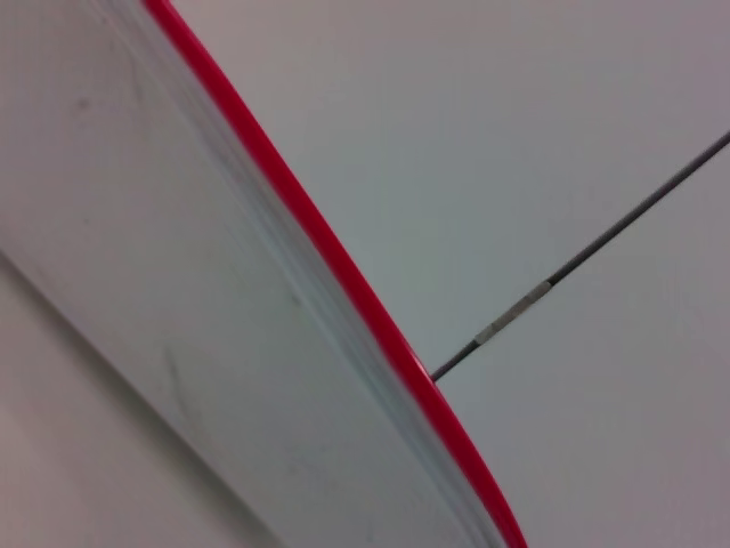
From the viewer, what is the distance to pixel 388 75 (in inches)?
12.50

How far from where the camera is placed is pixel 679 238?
26.2 cm

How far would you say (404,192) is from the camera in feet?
1.02

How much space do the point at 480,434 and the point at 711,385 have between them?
0.09 m

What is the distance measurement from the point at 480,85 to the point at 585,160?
0.190ft

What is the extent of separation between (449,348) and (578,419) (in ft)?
0.19

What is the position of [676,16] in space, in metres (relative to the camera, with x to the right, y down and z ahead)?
(0.116, -0.099, 0.267)

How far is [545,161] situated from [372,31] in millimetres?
105

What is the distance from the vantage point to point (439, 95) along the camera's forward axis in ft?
1.01

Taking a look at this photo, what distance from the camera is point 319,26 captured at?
32.5 centimetres

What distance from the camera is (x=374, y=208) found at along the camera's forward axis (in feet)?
1.03

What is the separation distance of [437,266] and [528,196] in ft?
0.16

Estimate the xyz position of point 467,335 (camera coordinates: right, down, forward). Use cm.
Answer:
(4.0, 2.5, 29.4)

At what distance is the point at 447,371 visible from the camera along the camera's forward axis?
297 millimetres

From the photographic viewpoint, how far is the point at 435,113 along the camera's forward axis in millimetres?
309

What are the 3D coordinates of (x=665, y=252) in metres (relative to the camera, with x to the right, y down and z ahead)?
(0.111, -0.009, 0.263)

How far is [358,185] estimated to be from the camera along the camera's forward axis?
316mm

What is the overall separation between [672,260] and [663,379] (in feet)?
0.15
